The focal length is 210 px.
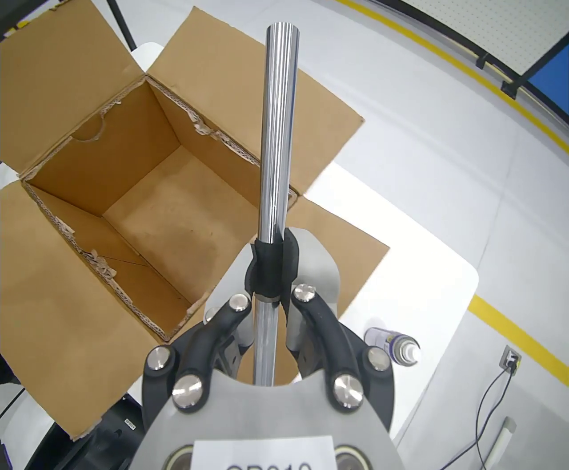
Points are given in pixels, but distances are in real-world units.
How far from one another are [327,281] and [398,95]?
1732 millimetres

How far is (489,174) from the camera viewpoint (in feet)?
3.991

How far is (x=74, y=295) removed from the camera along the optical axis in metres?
0.223

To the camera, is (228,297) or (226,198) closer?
(228,297)

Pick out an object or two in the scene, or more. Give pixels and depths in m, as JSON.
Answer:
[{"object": "steel rod", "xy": [278, 133], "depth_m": 0.099}]

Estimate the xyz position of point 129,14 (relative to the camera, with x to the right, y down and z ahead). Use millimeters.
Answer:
(-1042, -1581, 1335)

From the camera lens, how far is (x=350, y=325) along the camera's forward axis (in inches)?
15.52

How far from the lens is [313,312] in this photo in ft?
0.260

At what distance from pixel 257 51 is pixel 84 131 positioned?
0.268 metres

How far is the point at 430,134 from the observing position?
1.260 meters

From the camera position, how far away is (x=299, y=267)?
0.095m

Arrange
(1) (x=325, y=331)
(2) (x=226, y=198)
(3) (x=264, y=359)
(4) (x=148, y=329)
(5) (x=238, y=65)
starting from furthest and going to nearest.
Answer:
1. (2) (x=226, y=198)
2. (5) (x=238, y=65)
3. (4) (x=148, y=329)
4. (3) (x=264, y=359)
5. (1) (x=325, y=331)

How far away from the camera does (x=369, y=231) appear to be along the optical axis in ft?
1.426

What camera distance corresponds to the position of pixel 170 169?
1.437ft

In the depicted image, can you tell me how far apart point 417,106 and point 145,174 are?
1631 mm

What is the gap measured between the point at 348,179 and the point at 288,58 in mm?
396

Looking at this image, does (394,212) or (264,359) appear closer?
(264,359)

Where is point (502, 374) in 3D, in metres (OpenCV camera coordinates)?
(1.084, 0.648, 0.935)
